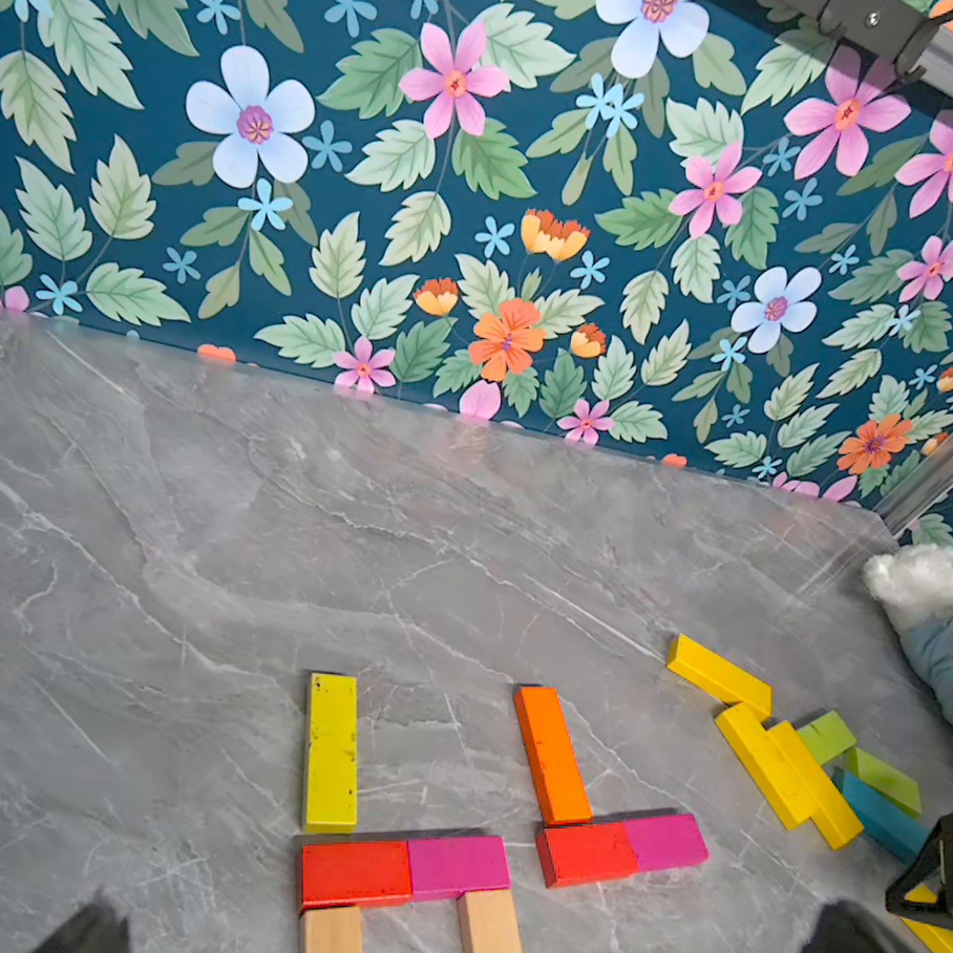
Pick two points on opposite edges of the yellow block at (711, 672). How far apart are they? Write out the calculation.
Actual size: about 9.6 cm
Endpoints: (671, 649), (772, 708)
Size in the image = sqrt((772 - 671)^2 + (708 - 649)^2) = 117 px
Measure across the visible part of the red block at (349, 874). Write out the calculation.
Actual size: about 5.8 cm
Endpoints: (301, 877), (409, 872)
Size in the image = sqrt((409 - 301)^2 + (877 - 872)^2) = 108 px
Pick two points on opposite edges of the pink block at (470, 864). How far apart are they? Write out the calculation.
Actual size: about 5.7 cm
Endpoints: (410, 870), (506, 862)
Size in the image = sqrt((506 - 410)^2 + (870 - 862)^2) = 96 px
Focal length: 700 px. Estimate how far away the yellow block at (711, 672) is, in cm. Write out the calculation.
Distance from the camera = focal length * actual size / size in the image = 700 * 9.6 / 117 = 57.4 cm
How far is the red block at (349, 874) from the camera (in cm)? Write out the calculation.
Distance from the camera = focal length * actual size / size in the image = 700 * 5.8 / 108 = 37.6 cm
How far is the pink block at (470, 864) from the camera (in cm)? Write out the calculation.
Distance from the camera = focal length * actual size / size in the image = 700 * 5.7 / 96 = 41.6 cm
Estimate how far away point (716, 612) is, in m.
0.658
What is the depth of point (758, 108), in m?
0.550
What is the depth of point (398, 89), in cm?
50.7
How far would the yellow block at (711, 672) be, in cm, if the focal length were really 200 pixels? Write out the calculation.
Distance from the camera = focal length * actual size / size in the image = 200 * 9.6 / 117 = 16.4 cm
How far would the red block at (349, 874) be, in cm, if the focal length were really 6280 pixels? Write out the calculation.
Distance from the camera = focal length * actual size / size in the image = 6280 * 5.8 / 108 = 337.3 cm
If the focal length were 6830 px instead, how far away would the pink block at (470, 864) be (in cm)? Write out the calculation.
Distance from the camera = focal length * actual size / size in the image = 6830 * 5.7 / 96 = 405.5 cm
